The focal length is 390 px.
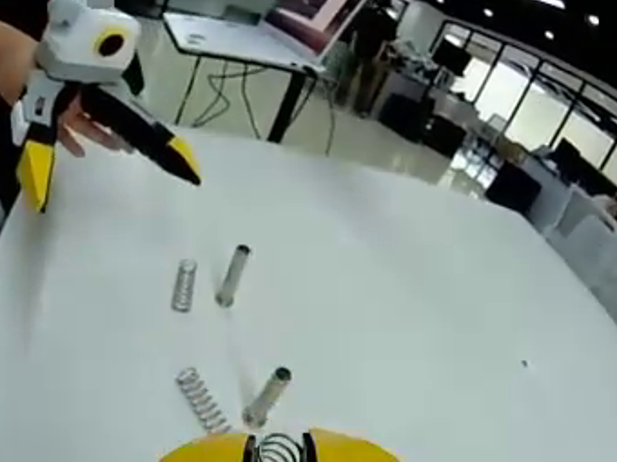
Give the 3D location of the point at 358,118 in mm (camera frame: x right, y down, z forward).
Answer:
(636, -1404, 4639)

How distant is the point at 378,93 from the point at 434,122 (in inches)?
32.40

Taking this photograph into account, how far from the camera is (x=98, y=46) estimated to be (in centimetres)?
24.2

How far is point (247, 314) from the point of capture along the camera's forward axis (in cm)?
32.0

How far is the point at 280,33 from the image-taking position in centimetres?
76.4

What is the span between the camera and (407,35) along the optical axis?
16.724 feet

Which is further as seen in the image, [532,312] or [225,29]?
[225,29]

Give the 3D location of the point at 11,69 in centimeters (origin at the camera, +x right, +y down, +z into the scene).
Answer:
(-24.1, -14.5, 23.1)

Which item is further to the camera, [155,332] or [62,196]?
[62,196]

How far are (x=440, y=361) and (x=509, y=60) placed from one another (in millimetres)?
5855

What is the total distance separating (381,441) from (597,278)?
1.04 m

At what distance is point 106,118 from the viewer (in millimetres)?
292

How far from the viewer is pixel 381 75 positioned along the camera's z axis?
445.6 cm

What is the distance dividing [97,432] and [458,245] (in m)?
0.62

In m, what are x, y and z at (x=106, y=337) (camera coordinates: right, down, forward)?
(-0.144, 0.075, 0.240)

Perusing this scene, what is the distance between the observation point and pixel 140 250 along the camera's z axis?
1.080 feet

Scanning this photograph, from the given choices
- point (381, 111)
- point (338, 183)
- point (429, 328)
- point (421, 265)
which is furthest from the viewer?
point (381, 111)

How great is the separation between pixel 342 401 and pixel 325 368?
0.03 m

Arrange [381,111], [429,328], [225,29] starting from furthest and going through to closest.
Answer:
[381,111], [225,29], [429,328]

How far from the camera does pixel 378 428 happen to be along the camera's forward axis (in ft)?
0.89

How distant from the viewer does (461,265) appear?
1.924ft

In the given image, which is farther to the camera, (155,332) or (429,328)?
(429,328)

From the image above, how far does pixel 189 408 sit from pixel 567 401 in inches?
19.14
